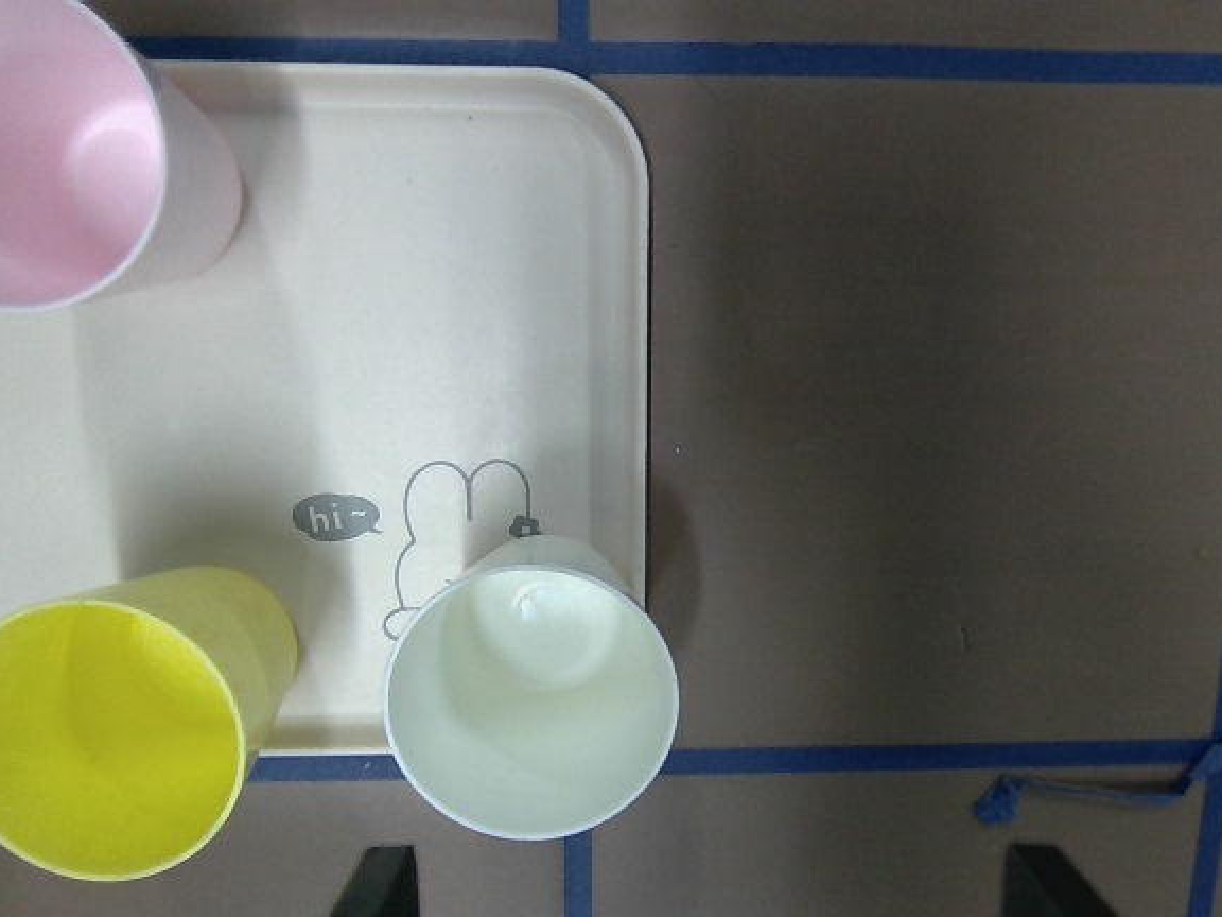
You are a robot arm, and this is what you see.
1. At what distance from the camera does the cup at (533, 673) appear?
30.5 cm
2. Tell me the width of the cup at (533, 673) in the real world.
8.3 cm
